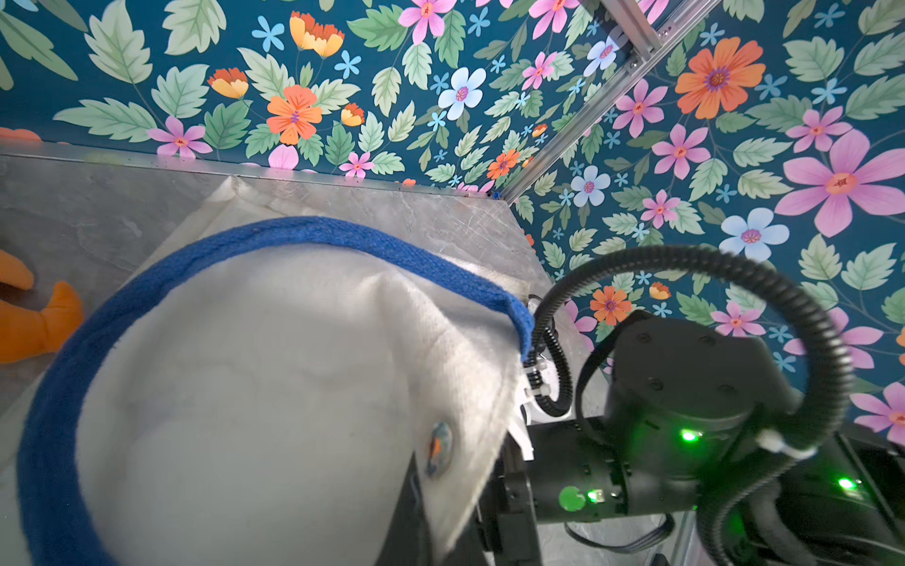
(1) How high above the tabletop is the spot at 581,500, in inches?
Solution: 9.4 in
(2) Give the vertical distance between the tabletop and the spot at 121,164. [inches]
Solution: 0.0 in
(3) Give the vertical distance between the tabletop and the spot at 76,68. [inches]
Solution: 2.8 in
